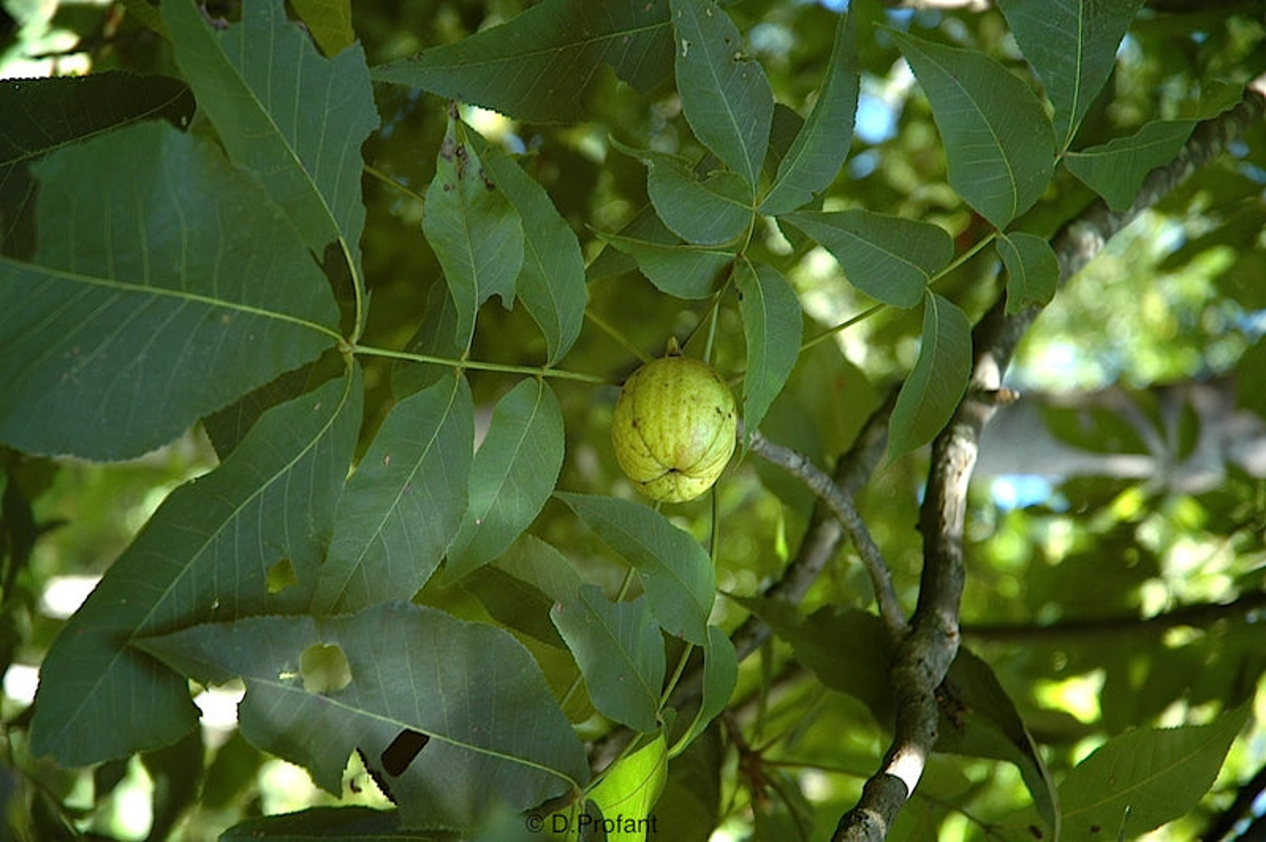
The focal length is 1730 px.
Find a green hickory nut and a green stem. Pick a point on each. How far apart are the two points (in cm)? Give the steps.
Green hickory nut: at (674, 428), depth: about 45.9 cm
Green stem: at (477, 364), depth: about 45.3 cm
Gap across the image: about 5.5 cm
Depth gap = 45.9 - 45.3 = 0.6 cm
Distance = sqrt(gap across the image^2 + depth gap^2) = sqrt(5.5^2 + 0.6^2) = 5.5 cm
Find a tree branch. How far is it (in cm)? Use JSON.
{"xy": [845, 521], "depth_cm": 51.3}
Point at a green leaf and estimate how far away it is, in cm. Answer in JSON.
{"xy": [396, 698], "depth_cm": 43.4}
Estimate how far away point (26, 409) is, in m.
0.387
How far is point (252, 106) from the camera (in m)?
0.411
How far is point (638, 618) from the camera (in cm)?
45.1
